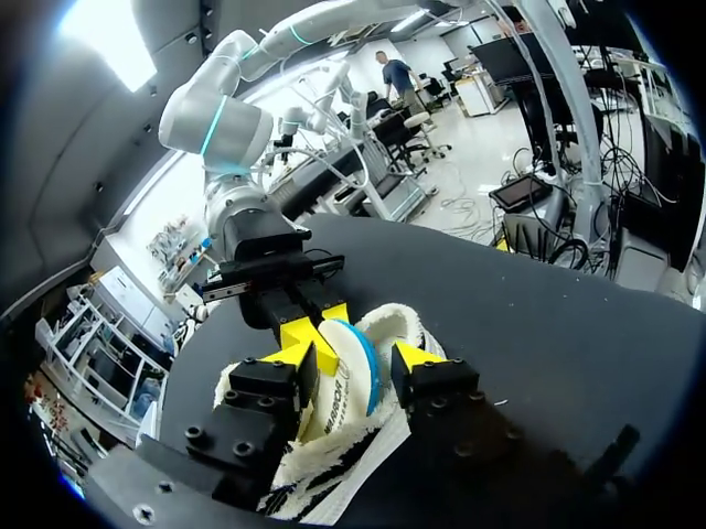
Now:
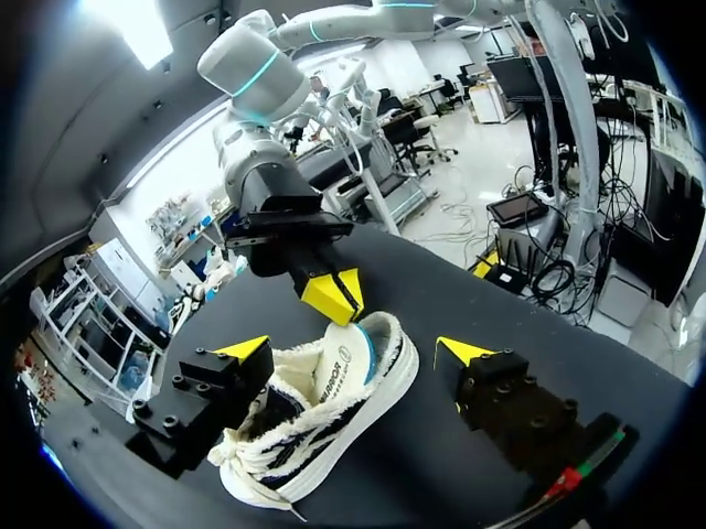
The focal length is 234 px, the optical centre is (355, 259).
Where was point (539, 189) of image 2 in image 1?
[540, 169]
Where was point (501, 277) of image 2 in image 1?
hidden
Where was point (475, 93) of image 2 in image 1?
[462, 86]
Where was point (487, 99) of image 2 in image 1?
[474, 92]
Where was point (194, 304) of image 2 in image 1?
[198, 326]
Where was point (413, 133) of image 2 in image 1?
[404, 133]
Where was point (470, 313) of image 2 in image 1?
[504, 294]
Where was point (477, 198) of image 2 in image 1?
[476, 191]
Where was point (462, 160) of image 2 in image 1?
[457, 154]
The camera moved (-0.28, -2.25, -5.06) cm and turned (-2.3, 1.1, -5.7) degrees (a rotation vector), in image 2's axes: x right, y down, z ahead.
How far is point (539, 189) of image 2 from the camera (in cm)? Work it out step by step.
Same point in image 1: (540, 169)
Lens distortion: too large to triangulate
Depth ≈ 81.5 cm
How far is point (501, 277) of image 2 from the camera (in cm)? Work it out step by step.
Same point in image 1: hidden, so can't triangulate
Depth ≈ 91.3 cm
